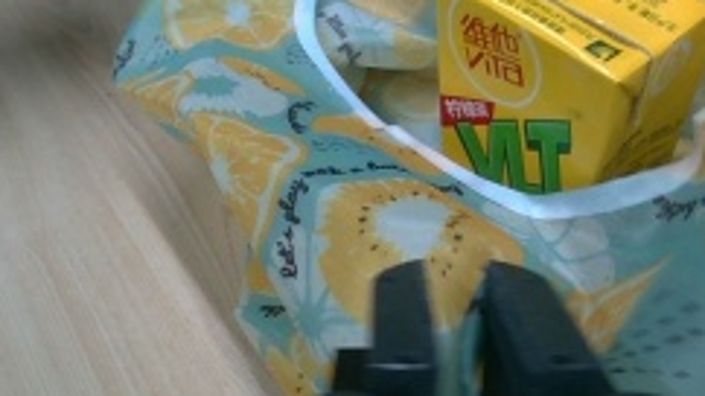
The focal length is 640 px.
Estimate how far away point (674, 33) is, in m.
0.149
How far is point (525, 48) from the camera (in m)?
0.161
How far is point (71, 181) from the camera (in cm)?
29.9
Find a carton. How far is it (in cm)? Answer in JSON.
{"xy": [575, 36], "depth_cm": 15.2}
